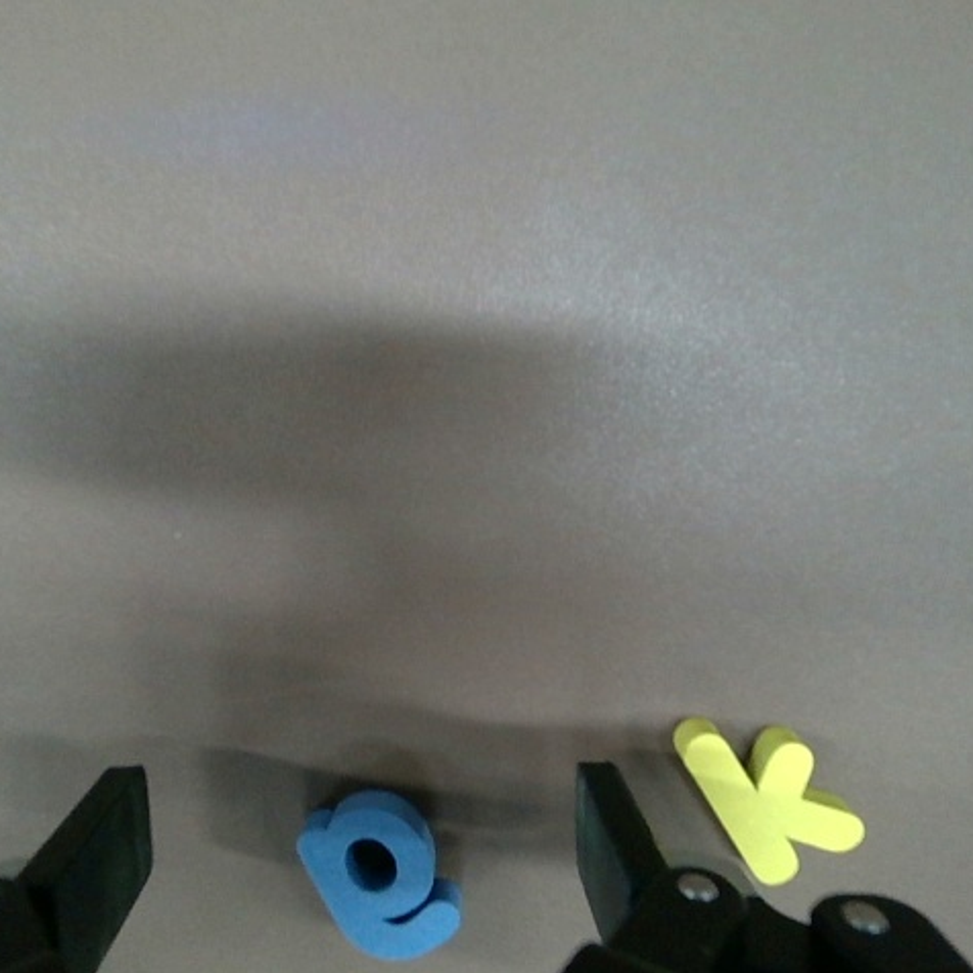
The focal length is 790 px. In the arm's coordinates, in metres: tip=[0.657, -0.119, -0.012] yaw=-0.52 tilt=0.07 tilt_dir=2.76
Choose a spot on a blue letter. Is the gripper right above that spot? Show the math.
Blue letter: at (381, 873)
Where the gripper would land: (362, 781)
Error right in the image ≈ 0.005 m
Error up in the image ≈ -0.015 m
Image right, in the arm's axes = (cos(yaw), sin(yaw)) = (cos(-0.52), sin(-0.52)) = (0.868, -0.497)
Image up, in the arm's axes = (-sin(yaw), cos(yaw)) = (0.497, 0.868)
Move = error right × image right + error up × image up = 0.005 × (0.868, -0.497) + (-0.015) × (0.497, 0.868) = (-0.003, -0.016) m
Target = tip + move = (0.657, -0.119) + (-0.003, -0.016) = (0.654, -0.135) m
Length of the move = √((-0.003)² + (-0.016)²) = 0.016 m
Lined up (within 0.02 m)? 0.016 < 0.02, so yes
